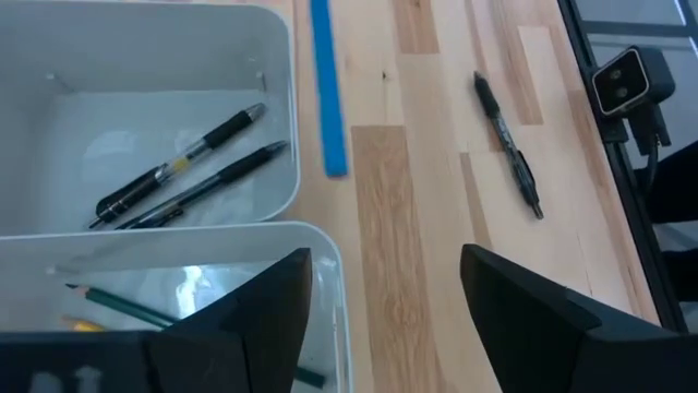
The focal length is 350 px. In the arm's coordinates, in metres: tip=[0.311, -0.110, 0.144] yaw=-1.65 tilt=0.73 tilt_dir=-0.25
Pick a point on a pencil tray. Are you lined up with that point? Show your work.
Pencil tray: pixel (129, 74)
Spot straight below the gripper: (352, 290)
Gap right in the image ≈ -0.159 m
Gap up in the image ≈ 0.157 m
Image right, in the arm's axes = (cos(yaw), sin(yaw)) = (cos(-1.65), sin(-1.65)) = (-0.079, -0.997)
Image up, in the arm's axes = (-sin(yaw), cos(yaw)) = (0.997, -0.079)
Move = gap right · image right + gap up · image up = -0.159 · (-0.079, -0.997) + 0.157 · (0.997, -0.079) = (0.169, 0.146) m
Target = tip + move = (0.311, -0.110) + (0.169, 0.146) = (0.480, 0.036) m
Distance to move = √(0.169² + 0.146²) = 0.223 m
Lined up (within 0.02 m)? 0.223 ≥ 0.02, so no
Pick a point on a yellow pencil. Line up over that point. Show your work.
Yellow pencil: pixel (79, 322)
Spot straight below the gripper: (352, 290)
Gap right in the image ≈ -0.163 m
Gap up in the image ≈ -0.014 m
Image right, in the arm's axes = (cos(yaw), sin(yaw)) = (cos(-1.65), sin(-1.65)) = (-0.079, -0.997)
Image up, in the arm's axes = (-sin(yaw), cos(yaw)) = (0.997, -0.079)
Move = gap right · image right + gap up · image up = -0.163 · (-0.079, -0.997) + (-0.014) · (0.997, -0.079) = (-0.001, 0.164) m
Target = tip + move = (0.311, -0.110) + (-0.001, 0.164) = (0.310, 0.054) m
Distance to move = √((-0.001)² + 0.164²) = 0.164 m
Lined up already (within 0.02 m)? 0.164 ≥ 0.02, so no
